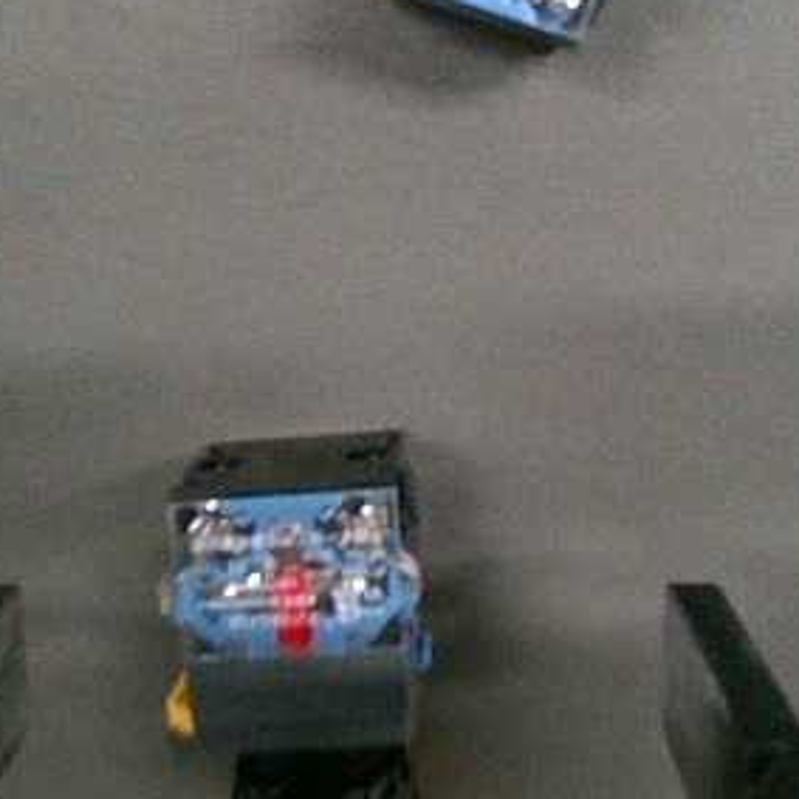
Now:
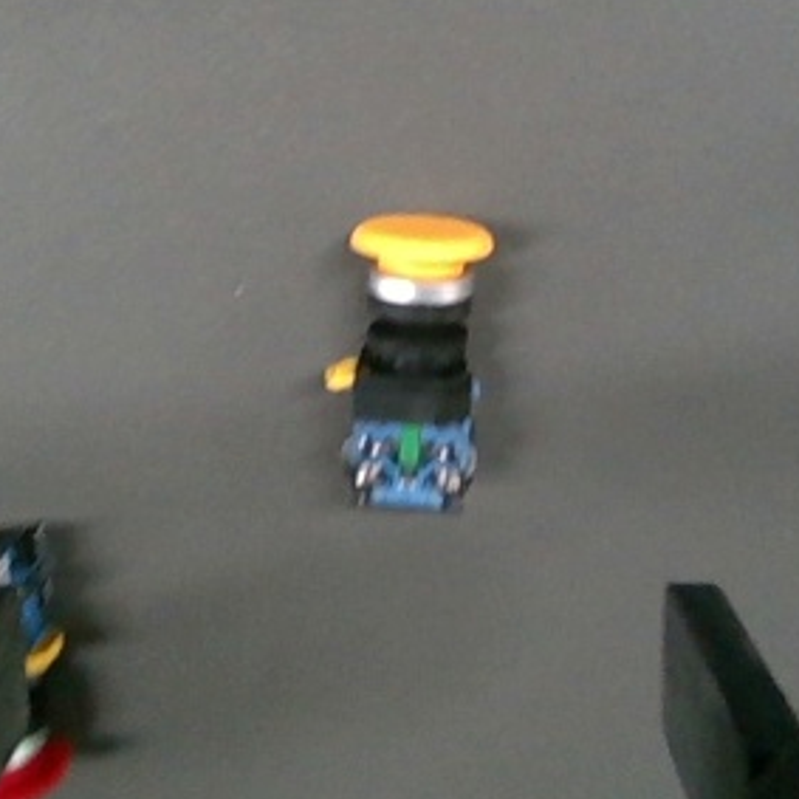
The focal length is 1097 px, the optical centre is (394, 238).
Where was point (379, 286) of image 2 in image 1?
out of view
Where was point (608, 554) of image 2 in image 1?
[771, 275]
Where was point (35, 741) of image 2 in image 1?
out of view
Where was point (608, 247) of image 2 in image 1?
out of view
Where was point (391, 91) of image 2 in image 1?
out of view
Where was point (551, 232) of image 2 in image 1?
out of view
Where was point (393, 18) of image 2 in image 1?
out of view
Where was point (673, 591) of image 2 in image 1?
on the gripper
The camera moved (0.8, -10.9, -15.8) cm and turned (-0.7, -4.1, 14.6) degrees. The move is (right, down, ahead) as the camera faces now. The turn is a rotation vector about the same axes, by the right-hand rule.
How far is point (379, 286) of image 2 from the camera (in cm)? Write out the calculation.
Same point in image 1: out of view, so can't triangulate
Depth by eye: about 29.7 cm
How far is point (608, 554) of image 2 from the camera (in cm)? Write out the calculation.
Same point in image 1: (771, 275)
Lens distortion: small
With the camera's turn undone = (771, 275) rotated by (0.7, 4.1, -14.6) degrees = (856, 154)
Parallax in y = 154 - 554 = -400 px
Pixels from centre = 154 - 238 = -84 px
Depth = (focal length * move down - pixels from centre * move ahead) / parallax = (1097 * (-10.9) - (-84) * (-15.8)) / (-400) = (-11957.3 - 1327.2) / (-400) = -13284.5 / (-400) = 33.2 cm
